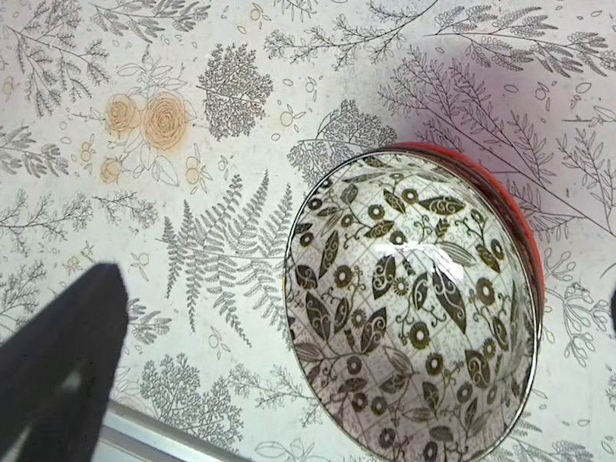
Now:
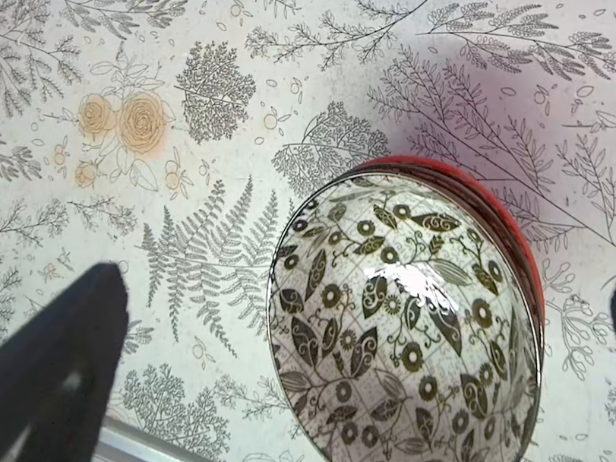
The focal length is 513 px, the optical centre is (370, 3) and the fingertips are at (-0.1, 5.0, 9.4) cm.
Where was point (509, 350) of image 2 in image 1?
[511, 323]
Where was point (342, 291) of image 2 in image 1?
[354, 272]
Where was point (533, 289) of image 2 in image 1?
[533, 263]
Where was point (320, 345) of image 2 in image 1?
[333, 321]
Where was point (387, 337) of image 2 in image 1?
[396, 317]
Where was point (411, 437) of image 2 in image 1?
[418, 407]
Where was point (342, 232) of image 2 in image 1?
[354, 216]
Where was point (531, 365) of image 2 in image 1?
[529, 328]
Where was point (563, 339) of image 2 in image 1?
[565, 326]
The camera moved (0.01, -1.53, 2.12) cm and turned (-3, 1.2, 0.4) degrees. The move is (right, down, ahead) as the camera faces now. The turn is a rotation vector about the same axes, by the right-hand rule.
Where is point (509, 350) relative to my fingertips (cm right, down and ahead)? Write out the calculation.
Same point in image 1: (511, 323)
Lens distortion: small
With the camera's turn undone = (511, 323) rotated by (3, -1.2, -0.4) degrees = (497, 284)
Shift in y = 284 - 350 = -66 px
Pixels from centre = 284 - 3 = 281 px
Depth = (focal length * move down - pixels from centre * move ahead) / shift = (513 * (-1.53) - 281 * 2.12) / (-66) = (-784.89 - 595.72) / (-66) = -1380.61 / (-66) = 20.9 cm
Right of the camera ≈ 5.7 cm
Down from the camera ≈ 13.3 cm
From the fingertips = (right, down, depth) - fingertips = (5.7, 13.3, 20.9) - (-0.1, 5.0, 9.4) = (5.8, 8.3, 11.5) cm
Between the fingers? no
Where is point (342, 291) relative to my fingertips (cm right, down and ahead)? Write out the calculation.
Same point in image 1: (354, 272)
Lens distortion: small
With the camera's turn undone = (354, 272) rotated by (3, -1.2, -0.4) degrees = (346, 239)
Shift in y = 239 - 291 = -52 px
Pixels from centre = 239 - 3 = 236 px
Depth = (focal length * move down - pixels from centre * move ahead) / shift = (513 * (-1.53) - 236 * 2.12) / (-52) = (-784.89 - 500.32) / (-52) = -1285.21 / (-52) = 24.7 cm
Right of the camera ≈ -1.3 cm
Down from the camera ≈ 13.0 cm
From the fingertips = (right, down, depth) - fingertips = (-1.3, 13.0, 24.7) - (-0.1, 5.0, 9.4) = (-1.2, 8.0, 15.3) cm
Between the fingers? no
